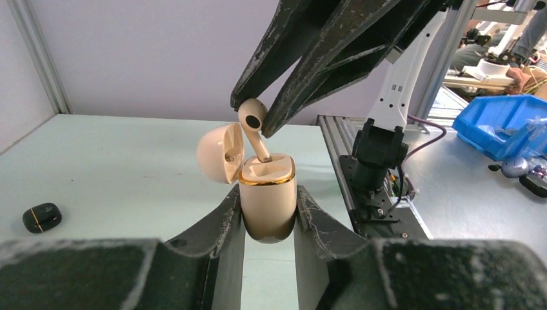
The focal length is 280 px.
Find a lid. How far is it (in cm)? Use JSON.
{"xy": [221, 153], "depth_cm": 10.1}
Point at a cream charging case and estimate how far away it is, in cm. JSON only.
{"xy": [266, 179], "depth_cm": 10.1}
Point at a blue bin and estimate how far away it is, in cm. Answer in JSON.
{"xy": [500, 112], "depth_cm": 78.1}
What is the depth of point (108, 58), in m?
0.70
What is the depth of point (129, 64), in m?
0.71
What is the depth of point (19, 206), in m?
0.47
